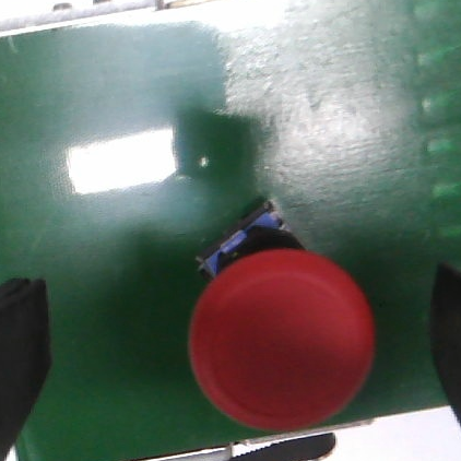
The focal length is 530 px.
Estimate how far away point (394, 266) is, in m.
0.182
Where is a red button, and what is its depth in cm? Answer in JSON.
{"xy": [283, 327], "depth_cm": 11.2}
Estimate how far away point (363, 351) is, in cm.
11.2
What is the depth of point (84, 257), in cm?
18.3
